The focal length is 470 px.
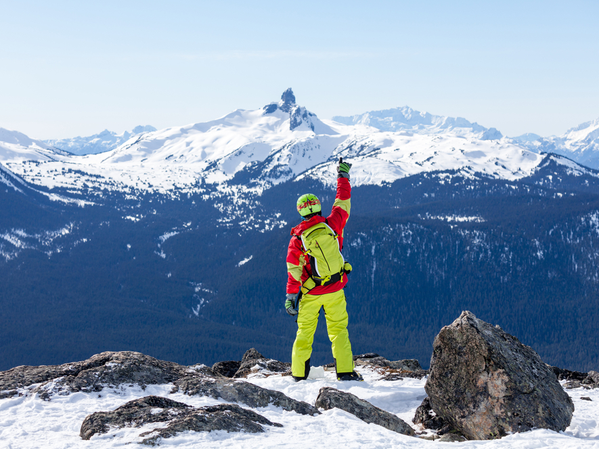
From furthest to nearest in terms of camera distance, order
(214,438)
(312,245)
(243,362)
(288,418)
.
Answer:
(243,362) → (312,245) → (288,418) → (214,438)

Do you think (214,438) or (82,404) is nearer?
(214,438)

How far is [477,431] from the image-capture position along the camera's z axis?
9.75 metres

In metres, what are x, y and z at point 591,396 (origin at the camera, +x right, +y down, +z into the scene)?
(7.70, 4.56, 12.59)

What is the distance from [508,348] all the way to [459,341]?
105cm

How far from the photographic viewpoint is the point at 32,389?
33.1 ft

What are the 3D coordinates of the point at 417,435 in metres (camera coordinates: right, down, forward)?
(2.56, 4.60, 10.27)

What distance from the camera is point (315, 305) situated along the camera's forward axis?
1331cm

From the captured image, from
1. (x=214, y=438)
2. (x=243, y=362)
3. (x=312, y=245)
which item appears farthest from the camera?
(x=243, y=362)

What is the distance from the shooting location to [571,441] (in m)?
8.35

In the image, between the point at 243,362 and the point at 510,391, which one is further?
the point at 243,362

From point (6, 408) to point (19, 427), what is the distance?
4.11 ft

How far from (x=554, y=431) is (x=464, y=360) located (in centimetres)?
210

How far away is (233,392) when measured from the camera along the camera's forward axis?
10608 mm

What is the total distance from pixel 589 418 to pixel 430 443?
414cm

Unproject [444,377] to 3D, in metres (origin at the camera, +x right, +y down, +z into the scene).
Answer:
(3.27, 3.48, 10.71)

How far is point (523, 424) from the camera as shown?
9296mm

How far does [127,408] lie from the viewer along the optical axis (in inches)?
347

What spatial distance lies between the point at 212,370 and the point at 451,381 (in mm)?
9606

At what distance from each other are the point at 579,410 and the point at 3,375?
1334 cm

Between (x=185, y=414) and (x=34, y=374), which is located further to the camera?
(x=34, y=374)

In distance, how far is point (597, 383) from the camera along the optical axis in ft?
49.2

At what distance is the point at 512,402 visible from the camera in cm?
956
